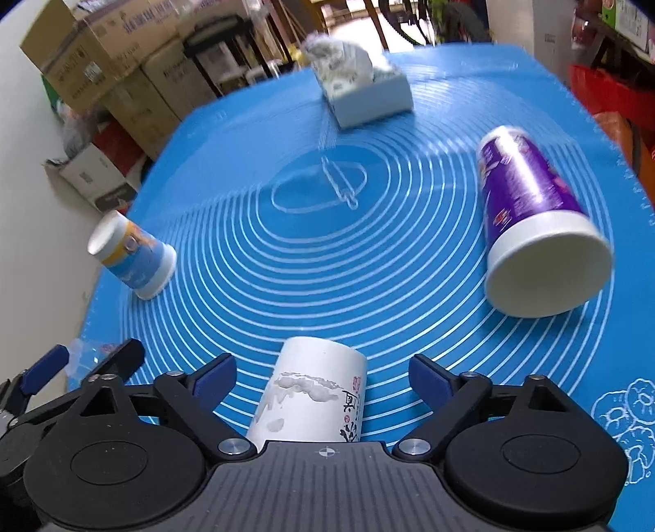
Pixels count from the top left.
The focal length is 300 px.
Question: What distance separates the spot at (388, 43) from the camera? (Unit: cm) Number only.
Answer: 134.0

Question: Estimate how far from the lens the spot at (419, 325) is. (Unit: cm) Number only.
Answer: 19.0

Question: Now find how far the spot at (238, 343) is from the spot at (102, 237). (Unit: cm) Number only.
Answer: 17.4

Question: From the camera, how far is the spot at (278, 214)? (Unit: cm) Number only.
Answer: 27.9

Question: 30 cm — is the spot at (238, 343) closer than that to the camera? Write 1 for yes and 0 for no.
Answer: 1

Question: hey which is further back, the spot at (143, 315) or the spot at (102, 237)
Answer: spot at (143, 315)

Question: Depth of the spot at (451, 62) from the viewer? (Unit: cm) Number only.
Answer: 33.2

